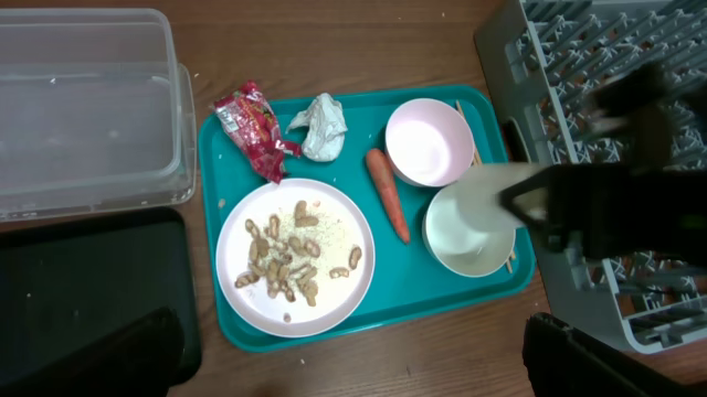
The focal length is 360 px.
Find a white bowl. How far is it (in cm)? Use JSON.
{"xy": [431, 148], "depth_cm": 49.6}
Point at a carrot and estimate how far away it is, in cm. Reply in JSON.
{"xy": [377, 160], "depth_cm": 46.1}
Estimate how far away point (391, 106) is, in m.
0.513
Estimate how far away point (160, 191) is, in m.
0.393
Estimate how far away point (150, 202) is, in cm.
42.1
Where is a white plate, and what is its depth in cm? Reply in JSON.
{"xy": [273, 197], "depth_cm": 44.5}
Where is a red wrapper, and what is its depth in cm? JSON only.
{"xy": [241, 109], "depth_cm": 43.8}
